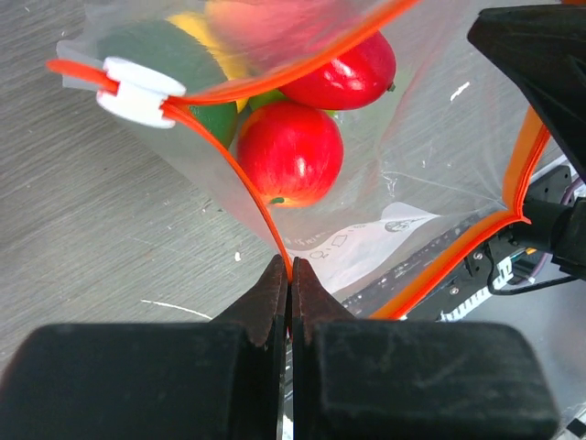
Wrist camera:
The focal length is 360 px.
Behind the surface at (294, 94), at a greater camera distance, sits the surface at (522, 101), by 8.1 inches.
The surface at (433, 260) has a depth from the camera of 17.3 inches.
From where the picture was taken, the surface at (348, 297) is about 16.4 inches away.
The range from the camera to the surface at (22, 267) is 11.5 inches.
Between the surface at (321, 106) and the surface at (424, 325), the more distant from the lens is the surface at (321, 106).
